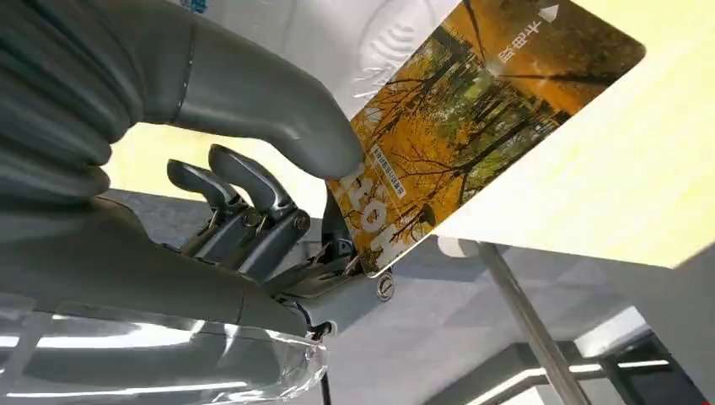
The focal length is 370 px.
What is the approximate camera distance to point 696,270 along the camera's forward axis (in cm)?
75.2

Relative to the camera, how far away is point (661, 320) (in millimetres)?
763

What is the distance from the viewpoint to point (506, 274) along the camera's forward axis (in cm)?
131.4

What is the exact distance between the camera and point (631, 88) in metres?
0.193

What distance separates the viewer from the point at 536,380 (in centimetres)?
240.3

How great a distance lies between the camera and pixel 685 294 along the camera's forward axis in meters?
0.751

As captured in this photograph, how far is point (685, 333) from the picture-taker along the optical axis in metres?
0.726

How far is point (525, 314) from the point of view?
121.0 cm

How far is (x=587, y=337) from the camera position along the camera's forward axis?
8.767 ft
